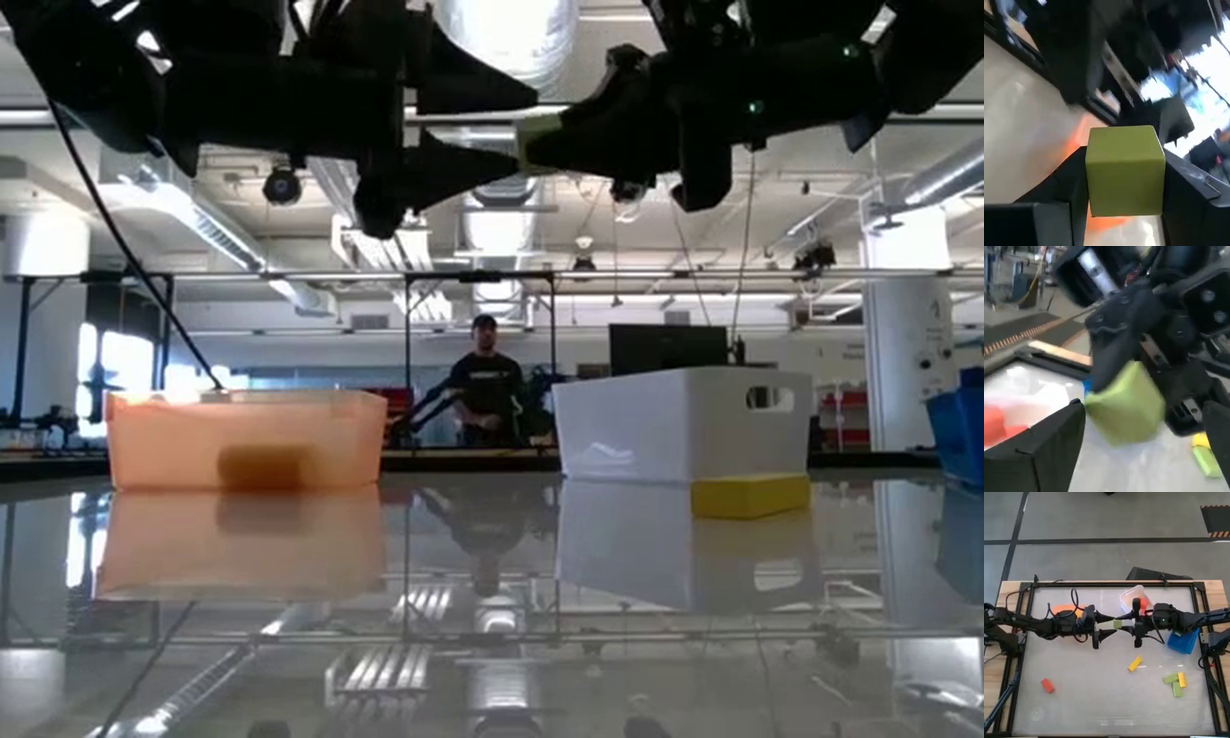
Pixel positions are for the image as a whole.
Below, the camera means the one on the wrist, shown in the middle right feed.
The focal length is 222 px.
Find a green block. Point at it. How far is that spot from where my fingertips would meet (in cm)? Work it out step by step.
Where the fingertips would meet: at (1145, 409), depth ≈ 11.0 cm
Green block: at (1123, 404), depth ≈ 10.7 cm
Forward = object depth - fingertip depth = 10.7 - 11.0 = -0.3 cm
Right of the fingertips ≈ -1.1 cm
Down from the fingertips ≈ -0.3 cm
Total distance = sqrt(forward^2 + right^2 + down^2) = sqrt((-0.3)^2 + (-1.1)^2 + (-0.3)^2) = 1.2 cm
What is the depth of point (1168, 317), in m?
0.17
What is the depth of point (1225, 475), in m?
0.09
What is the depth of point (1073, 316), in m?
4.02
